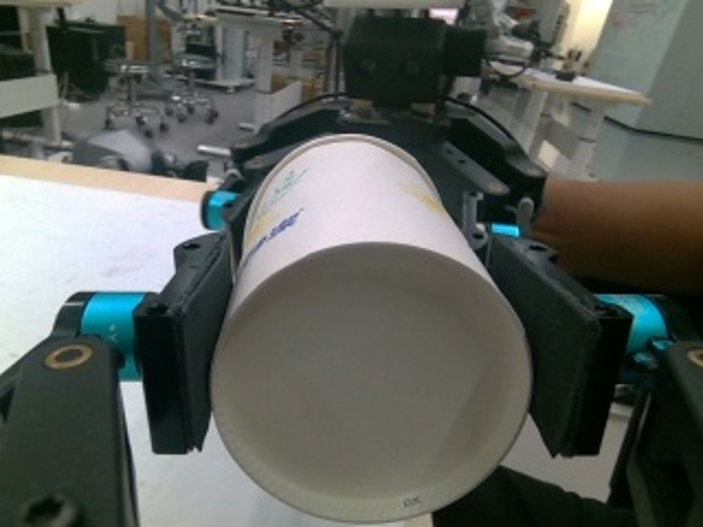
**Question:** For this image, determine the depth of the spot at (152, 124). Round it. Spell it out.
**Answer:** Three hundred seven centimetres.

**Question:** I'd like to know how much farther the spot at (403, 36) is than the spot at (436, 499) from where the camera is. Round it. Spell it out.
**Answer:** Eleven centimetres.

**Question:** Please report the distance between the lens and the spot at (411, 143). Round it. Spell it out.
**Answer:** Twenty-one centimetres.

